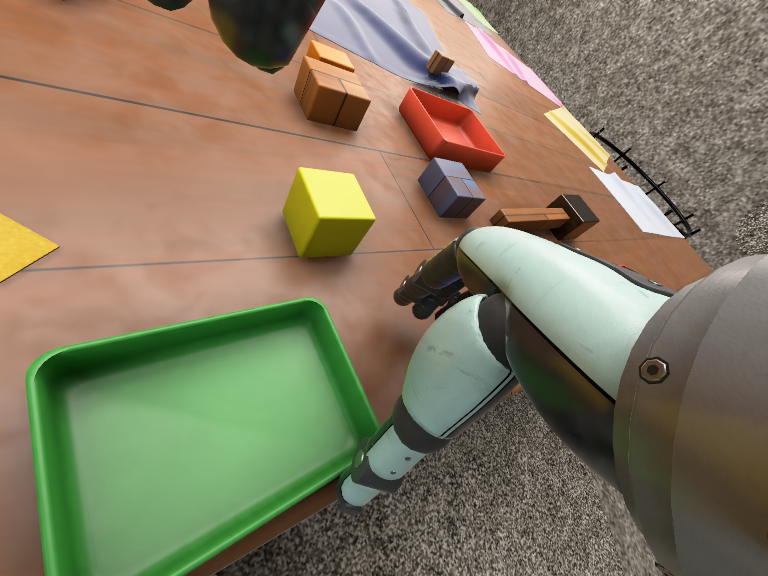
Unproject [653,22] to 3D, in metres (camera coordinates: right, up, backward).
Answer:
(1.462, 1.440, -1.718)

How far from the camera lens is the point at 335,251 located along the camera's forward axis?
237 millimetres

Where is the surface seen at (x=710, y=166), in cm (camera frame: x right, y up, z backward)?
(166.2, 61.8, -161.1)

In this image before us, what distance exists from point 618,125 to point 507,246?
243.9 centimetres

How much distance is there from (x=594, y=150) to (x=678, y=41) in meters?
1.351

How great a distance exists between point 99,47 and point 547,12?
2.827 metres

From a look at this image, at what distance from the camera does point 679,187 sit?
170.9cm

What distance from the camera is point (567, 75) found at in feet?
6.775

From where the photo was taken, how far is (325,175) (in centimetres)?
21.9

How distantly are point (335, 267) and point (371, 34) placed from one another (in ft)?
1.796

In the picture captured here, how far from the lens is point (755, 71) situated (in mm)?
1466

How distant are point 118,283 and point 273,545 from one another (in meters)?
0.810

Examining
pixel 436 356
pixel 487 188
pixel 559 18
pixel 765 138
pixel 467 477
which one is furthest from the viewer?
pixel 559 18

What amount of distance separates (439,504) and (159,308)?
1.047 metres

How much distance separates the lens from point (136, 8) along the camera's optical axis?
28.4cm

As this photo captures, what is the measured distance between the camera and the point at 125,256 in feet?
0.558

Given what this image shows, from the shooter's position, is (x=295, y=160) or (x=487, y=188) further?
(x=487, y=188)

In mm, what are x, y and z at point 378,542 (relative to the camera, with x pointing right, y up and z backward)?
(-14, -657, -817)

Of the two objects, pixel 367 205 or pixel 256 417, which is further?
pixel 367 205

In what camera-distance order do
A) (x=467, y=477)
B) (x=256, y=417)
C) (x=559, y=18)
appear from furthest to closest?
1. (x=559, y=18)
2. (x=467, y=477)
3. (x=256, y=417)

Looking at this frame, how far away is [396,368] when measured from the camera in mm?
218

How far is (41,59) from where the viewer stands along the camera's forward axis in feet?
0.683

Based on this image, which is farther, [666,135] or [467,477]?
[666,135]
